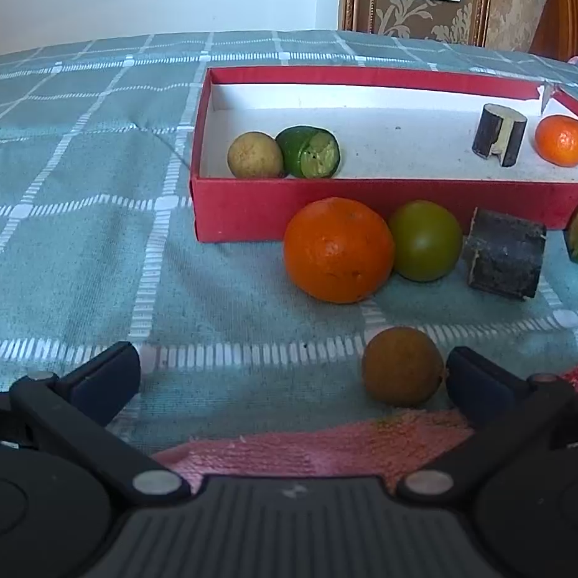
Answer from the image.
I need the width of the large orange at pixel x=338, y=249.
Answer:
About 4.2 cm
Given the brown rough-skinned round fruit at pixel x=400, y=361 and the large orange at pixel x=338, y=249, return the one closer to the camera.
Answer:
The brown rough-skinned round fruit
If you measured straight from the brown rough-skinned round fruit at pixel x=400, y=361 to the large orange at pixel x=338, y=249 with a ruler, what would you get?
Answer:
About 4.9 cm
